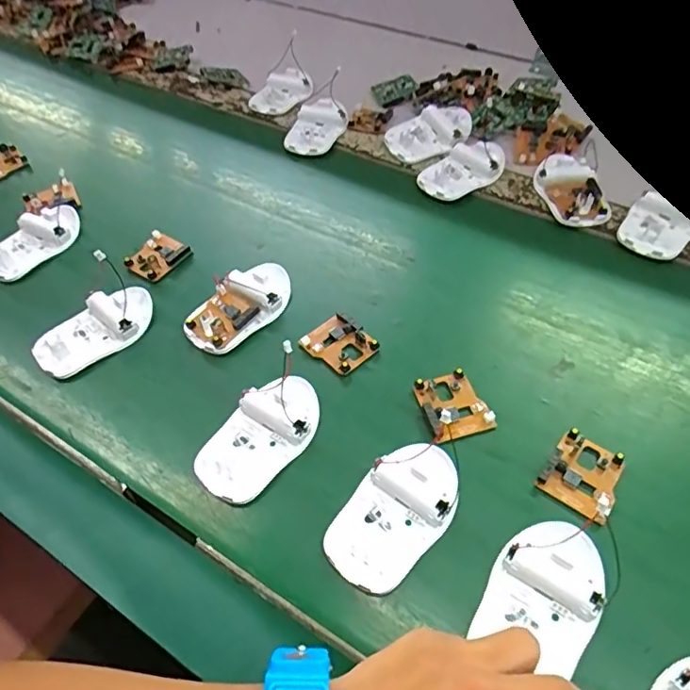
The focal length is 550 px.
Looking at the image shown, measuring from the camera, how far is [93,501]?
1.191ft

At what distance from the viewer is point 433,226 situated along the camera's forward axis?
52.2 cm

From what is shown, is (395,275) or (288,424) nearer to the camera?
(288,424)

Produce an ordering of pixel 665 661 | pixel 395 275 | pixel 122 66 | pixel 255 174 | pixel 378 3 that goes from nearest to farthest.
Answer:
pixel 665 661 → pixel 395 275 → pixel 255 174 → pixel 122 66 → pixel 378 3

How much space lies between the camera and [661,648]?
297mm

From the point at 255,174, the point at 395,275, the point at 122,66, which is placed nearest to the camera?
the point at 395,275

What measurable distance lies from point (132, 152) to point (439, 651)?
1.964 ft

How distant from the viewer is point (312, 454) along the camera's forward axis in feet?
1.236

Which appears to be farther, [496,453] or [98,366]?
[98,366]

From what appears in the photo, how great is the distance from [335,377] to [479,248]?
0.188 m

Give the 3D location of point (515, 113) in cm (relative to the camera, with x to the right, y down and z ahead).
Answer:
(18.8, -25.6, 60.7)

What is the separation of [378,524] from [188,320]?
0.750 feet

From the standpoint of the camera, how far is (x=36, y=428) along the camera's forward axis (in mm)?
406

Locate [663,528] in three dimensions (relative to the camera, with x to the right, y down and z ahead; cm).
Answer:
(19.8, 11.4, 34.2)

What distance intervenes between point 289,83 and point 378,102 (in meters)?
0.114

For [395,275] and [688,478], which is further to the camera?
[395,275]

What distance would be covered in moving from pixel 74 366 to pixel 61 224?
17.2 cm

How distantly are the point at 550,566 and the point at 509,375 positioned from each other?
0.142 m

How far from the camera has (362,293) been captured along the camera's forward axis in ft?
1.563

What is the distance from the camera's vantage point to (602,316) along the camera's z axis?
441 mm

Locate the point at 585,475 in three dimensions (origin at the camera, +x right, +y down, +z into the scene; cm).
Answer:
(15.5, 8.4, 35.4)

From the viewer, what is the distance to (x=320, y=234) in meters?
0.518

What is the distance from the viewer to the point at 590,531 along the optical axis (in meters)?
0.335
